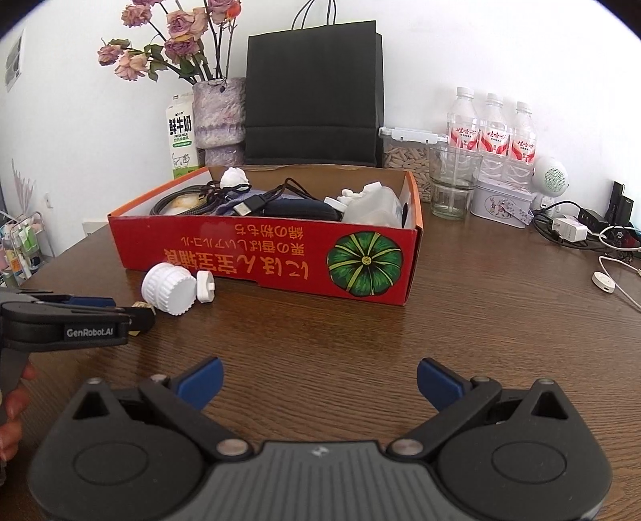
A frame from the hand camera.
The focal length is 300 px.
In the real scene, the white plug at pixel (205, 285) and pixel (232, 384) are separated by ten centimetres, point to point.
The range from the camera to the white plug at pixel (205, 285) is twenty-four centimetres.
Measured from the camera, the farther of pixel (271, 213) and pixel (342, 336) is pixel (271, 213).
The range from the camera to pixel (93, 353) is nineteen centimetres.
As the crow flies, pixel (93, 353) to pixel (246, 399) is fifteen centimetres.
